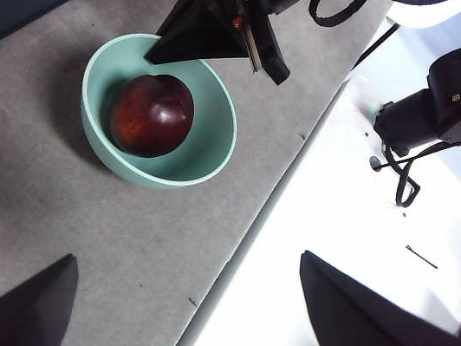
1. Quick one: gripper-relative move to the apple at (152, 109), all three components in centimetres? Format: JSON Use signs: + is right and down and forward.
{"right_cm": -2.8, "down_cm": -1.2, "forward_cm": 17.2}
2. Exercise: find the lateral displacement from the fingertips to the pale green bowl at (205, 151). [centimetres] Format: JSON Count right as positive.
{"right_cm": 1.2}
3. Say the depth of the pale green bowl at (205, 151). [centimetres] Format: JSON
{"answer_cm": 32.0}
